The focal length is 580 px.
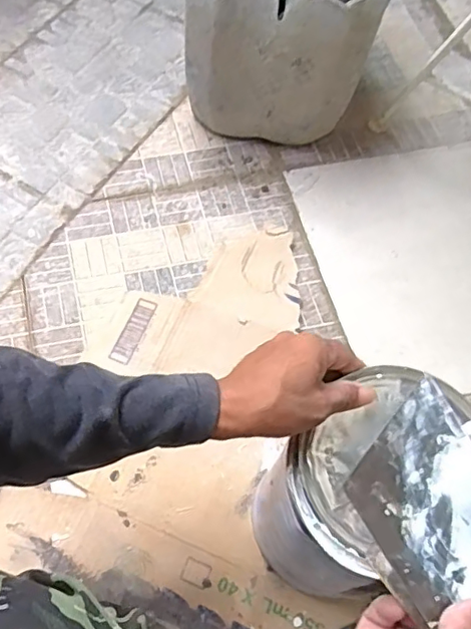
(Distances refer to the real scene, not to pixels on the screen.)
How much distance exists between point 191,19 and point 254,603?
733 millimetres

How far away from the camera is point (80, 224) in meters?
0.84

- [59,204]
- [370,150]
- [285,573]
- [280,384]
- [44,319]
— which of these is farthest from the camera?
[370,150]

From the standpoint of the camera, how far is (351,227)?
886mm

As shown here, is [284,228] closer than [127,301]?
No

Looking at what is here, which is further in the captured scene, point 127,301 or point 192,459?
point 127,301

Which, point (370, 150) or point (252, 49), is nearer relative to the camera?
point (252, 49)

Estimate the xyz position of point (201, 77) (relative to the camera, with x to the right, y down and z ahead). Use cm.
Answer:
(-5.3, -34.7, 88.6)

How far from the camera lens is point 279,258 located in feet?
2.74

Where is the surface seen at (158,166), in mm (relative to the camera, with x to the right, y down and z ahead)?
(-123, -231, 923)

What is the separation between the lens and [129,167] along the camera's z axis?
3.008 feet

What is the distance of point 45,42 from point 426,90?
26.73 inches

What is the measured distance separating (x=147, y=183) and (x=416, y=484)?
26.03 inches

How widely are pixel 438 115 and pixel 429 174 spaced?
18.6 centimetres

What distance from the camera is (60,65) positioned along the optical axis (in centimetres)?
103.3

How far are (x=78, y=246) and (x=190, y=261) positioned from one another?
0.16 metres

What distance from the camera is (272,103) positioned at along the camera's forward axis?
2.906 ft

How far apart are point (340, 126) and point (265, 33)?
0.26 metres

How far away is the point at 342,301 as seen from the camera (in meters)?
0.82

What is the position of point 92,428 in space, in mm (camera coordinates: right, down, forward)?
(-99, 79, 385)

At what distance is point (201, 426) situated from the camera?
408mm

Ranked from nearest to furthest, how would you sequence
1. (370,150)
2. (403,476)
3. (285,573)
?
(403,476), (285,573), (370,150)

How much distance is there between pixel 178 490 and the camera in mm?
643
